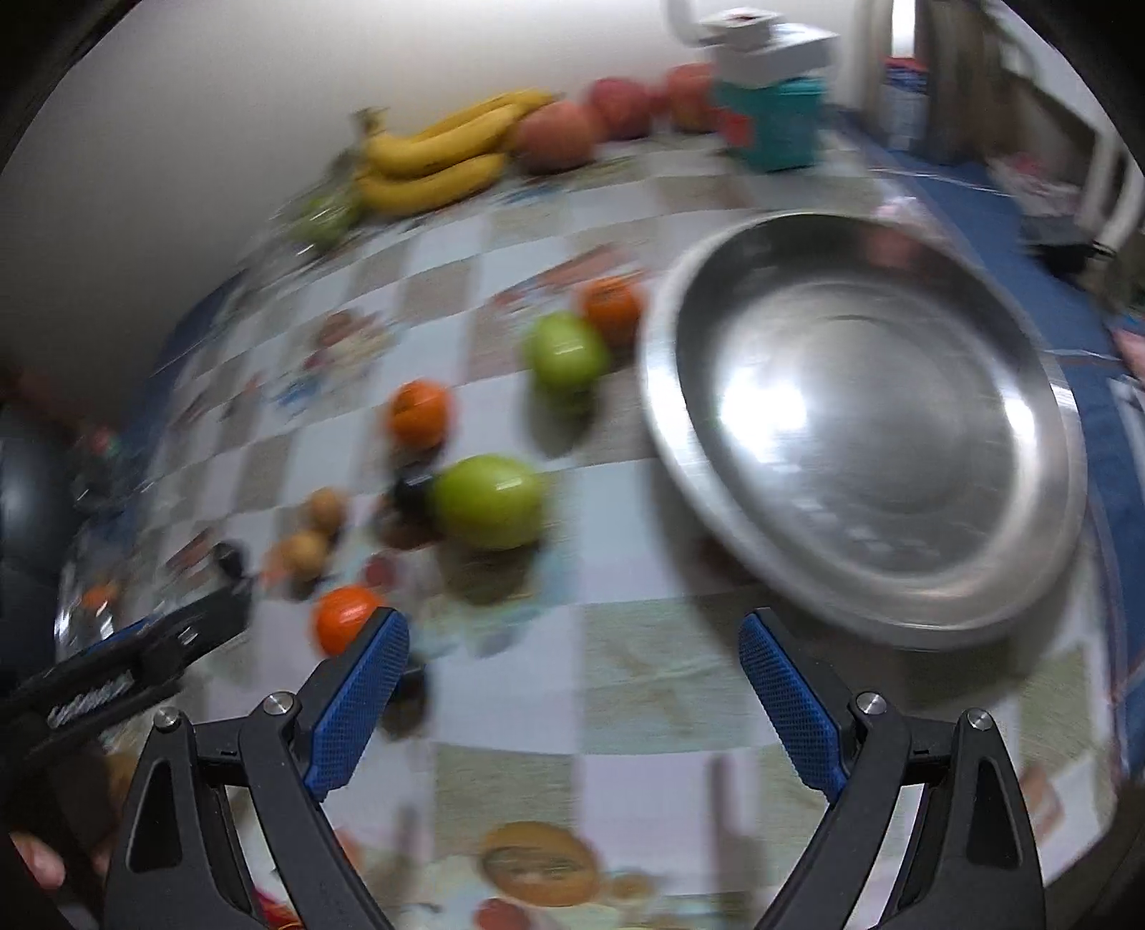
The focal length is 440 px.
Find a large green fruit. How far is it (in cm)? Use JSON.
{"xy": [486, 498], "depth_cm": 16.6}
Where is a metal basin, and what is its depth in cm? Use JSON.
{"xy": [856, 411], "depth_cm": 17.4}
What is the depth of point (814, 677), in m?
0.075
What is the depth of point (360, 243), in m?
0.353
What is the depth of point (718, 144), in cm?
28.8
